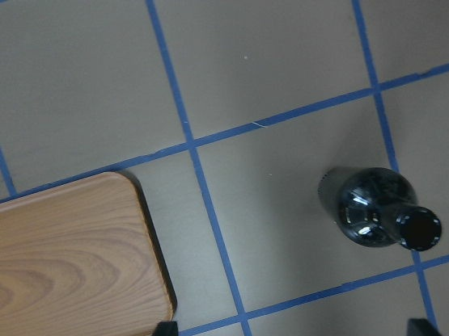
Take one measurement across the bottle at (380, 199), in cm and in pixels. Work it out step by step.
Real size ≈ 6.9 cm
Edge pixels: (376, 246), (383, 168)
Size in pixels = √((383 - 376)² + (246 - 168)²) = 78 px
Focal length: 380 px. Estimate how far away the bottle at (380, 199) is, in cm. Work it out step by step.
Depth = focal length × real size / size in pixels = 380 × 6.9 / 78 = 33.6 cm
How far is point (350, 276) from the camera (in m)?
0.498
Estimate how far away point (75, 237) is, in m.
0.503
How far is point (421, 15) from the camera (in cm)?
46.1
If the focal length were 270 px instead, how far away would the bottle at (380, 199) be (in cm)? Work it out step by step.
Depth = focal length × real size / size in pixels = 270 × 6.9 / 78 = 23.9 cm
